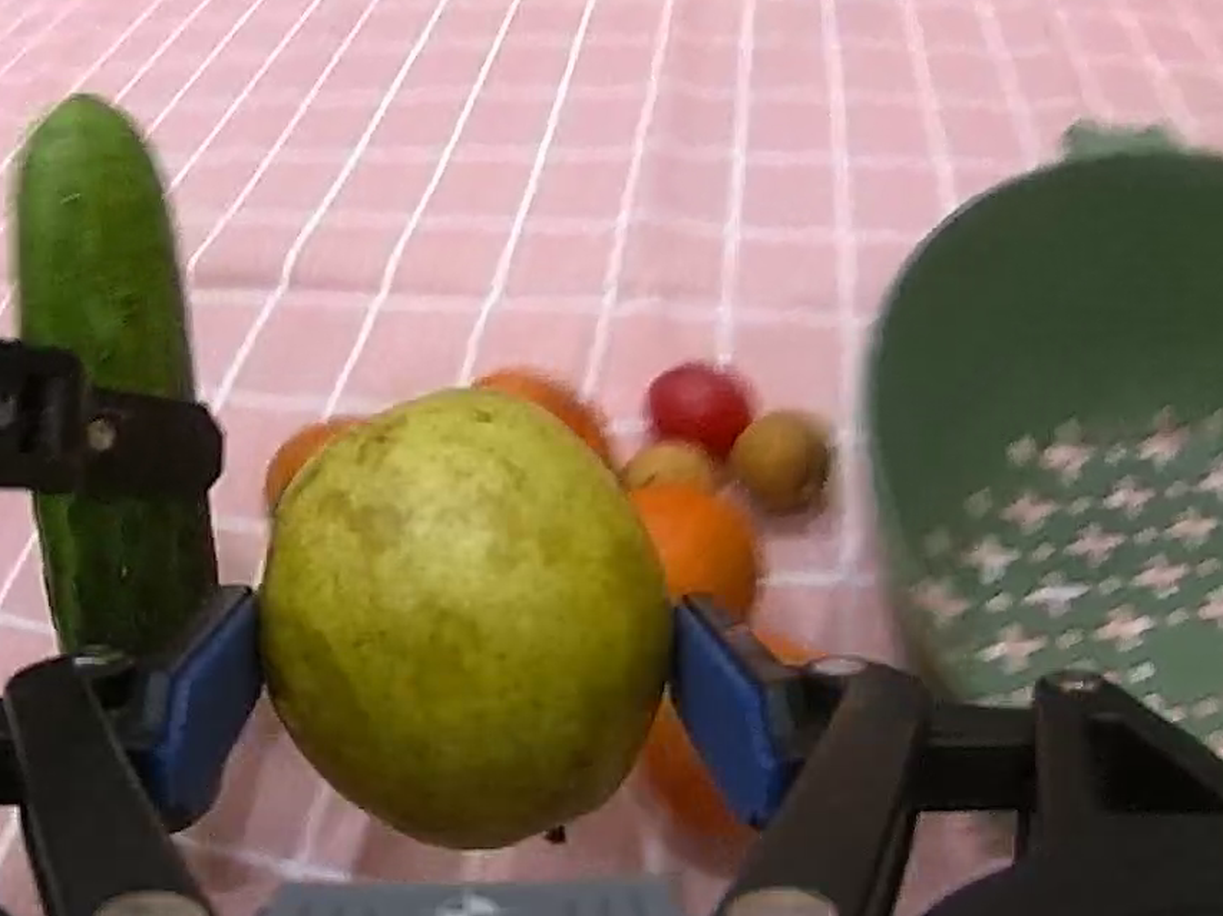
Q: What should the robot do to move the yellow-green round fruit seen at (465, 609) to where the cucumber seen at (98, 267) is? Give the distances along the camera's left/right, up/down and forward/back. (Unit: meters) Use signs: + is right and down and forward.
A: -0.072, -0.045, 0.088
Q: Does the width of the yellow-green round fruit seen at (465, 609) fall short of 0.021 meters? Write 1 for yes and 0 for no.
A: 0
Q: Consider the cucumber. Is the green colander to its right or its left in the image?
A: right
